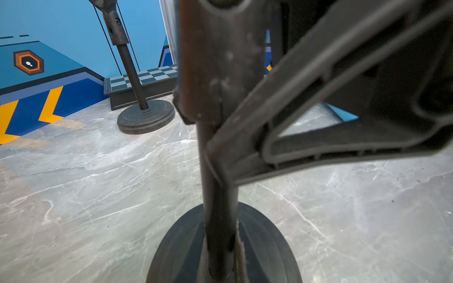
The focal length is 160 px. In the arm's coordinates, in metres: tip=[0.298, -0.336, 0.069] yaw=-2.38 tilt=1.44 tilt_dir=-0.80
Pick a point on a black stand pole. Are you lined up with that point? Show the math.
Black stand pole: at (147, 116)
Where the gripper would land if lowered vertically: (226, 269)
Gap right in the image ≈ -0.145 m
Gap up in the image ≈ 0.224 m
Image right, in the arm's axes = (cos(yaw), sin(yaw)) = (cos(-2.38), sin(-2.38)) = (-0.724, -0.690)
Image up, in the arm's axes = (-sin(yaw), cos(yaw)) = (0.690, -0.724)
Move = gap right × image right + gap up × image up = -0.145 × (-0.724, -0.690) + 0.224 × (0.690, -0.724) = (0.260, -0.062) m
Goal = tip + move = (0.298, -0.336) + (0.260, -0.062) = (0.558, -0.398) m
Length of the move = √(0.260² + (-0.062)²) = 0.267 m
Lined up (within 0.02 m)? 0.267 ≥ 0.02, so no
